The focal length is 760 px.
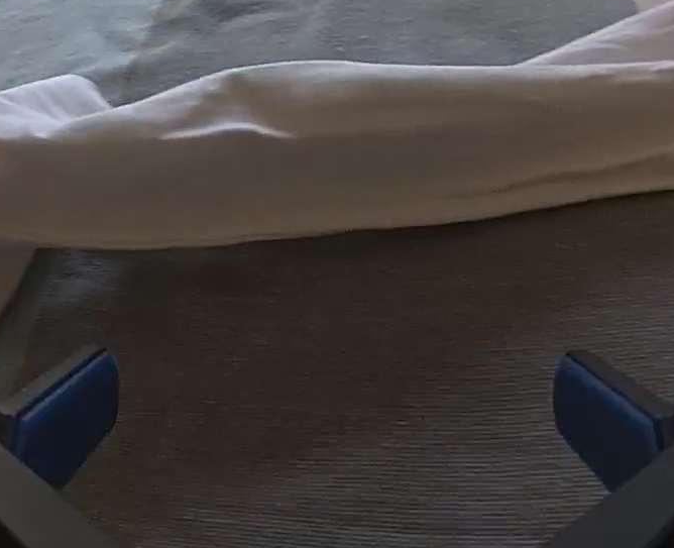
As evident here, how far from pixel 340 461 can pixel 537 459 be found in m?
0.056

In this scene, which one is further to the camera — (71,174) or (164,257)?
(164,257)

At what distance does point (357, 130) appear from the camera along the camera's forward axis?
22.9cm

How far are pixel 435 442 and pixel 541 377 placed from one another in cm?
3.6

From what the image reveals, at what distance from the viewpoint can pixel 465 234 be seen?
245 millimetres

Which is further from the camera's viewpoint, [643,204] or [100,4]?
[100,4]

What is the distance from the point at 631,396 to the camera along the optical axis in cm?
11.5

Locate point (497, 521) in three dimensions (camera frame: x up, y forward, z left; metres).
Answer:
(-0.068, 0.193, -0.043)

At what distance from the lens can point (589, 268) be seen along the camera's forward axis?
225mm

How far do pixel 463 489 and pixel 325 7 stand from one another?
23.2 centimetres

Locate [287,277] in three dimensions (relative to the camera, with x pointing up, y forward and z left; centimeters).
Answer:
(-0.1, 25.5, 1.7)

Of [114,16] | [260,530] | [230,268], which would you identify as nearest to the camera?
[260,530]

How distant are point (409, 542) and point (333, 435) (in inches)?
1.58

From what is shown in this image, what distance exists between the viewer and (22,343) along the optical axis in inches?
10.63

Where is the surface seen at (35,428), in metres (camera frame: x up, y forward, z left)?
(-0.025, 0.109, 0.047)

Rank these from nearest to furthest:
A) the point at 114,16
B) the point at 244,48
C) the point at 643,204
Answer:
the point at 643,204 < the point at 244,48 < the point at 114,16

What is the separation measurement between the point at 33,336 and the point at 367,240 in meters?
0.132

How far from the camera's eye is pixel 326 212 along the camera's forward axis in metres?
0.239

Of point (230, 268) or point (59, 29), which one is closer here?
point (230, 268)

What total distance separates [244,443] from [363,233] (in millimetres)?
81

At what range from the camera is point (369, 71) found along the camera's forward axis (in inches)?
9.00

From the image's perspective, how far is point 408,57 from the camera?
0.987 feet

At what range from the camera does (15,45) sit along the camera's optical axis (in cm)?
39.4
